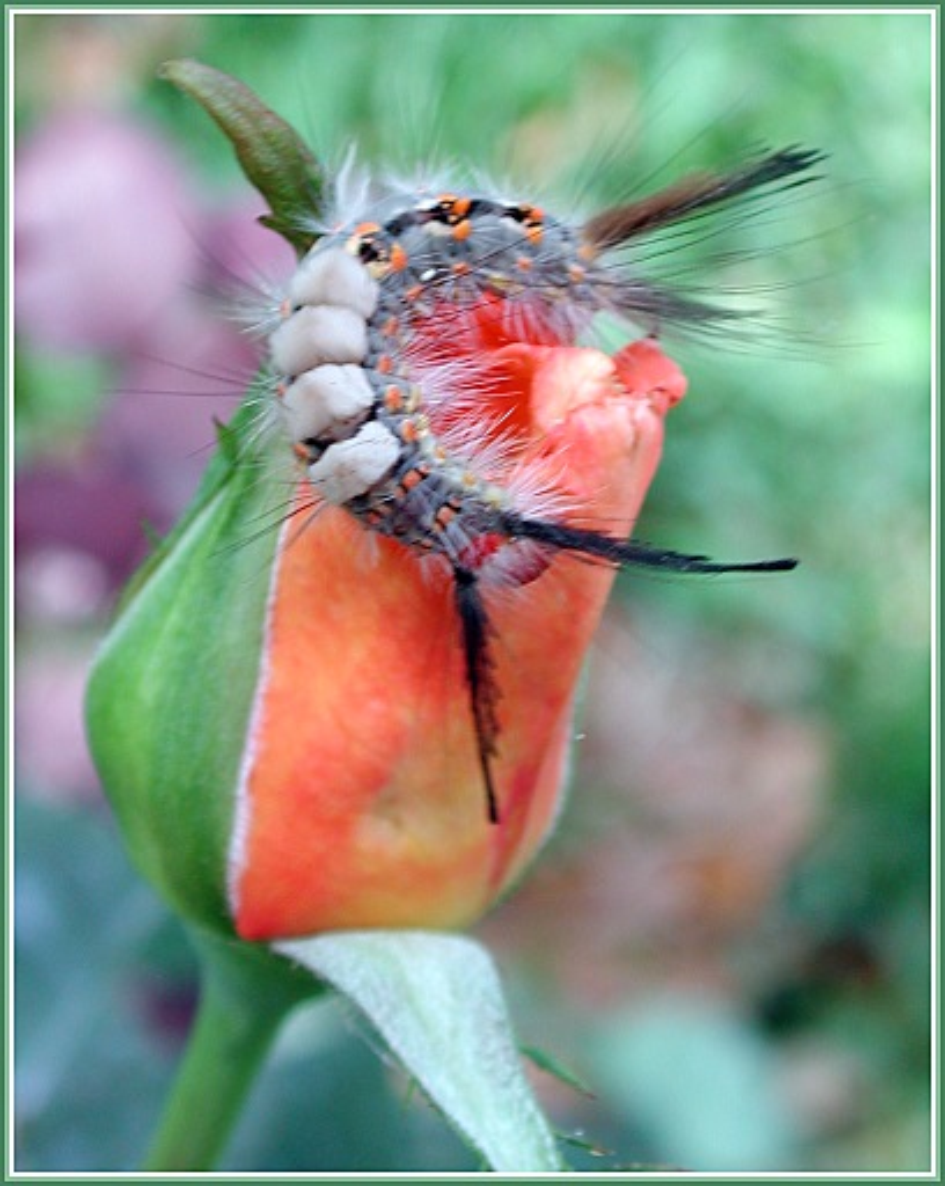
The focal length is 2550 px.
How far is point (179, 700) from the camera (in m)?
0.10
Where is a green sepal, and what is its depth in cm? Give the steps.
Pixel: (188, 677)
Edge pixels: (156, 886), (248, 404)
Apparent size = √((248 - 156)² + (886 - 404)²) = 491 px
Physical size ≈ 1.9 cm
Depth = focal length × physical size / apparent size = 2550 × 1.9 / 491 = 9.9 cm
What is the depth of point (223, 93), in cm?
9.2
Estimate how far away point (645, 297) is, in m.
0.10
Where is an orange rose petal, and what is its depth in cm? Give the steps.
Pixel: (406, 691)
Edge pixels: (281, 936), (638, 343)
Apparent size = √((638 - 281)² + (936 - 343)²) = 692 px
Physical size ≈ 2.7 cm
Depth = focal length × physical size / apparent size = 2550 × 2.7 / 692 = 9.9 cm
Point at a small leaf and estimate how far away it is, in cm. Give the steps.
Pixel: (443, 1031)
Edge pixels: (355, 932), (559, 1168)
Apparent size = √((559 - 355)² + (1168 - 932)²) = 312 px
Physical size ≈ 1.2 cm
Depth = focal length × physical size / apparent size = 2550 × 1.2 / 312 = 9.8 cm
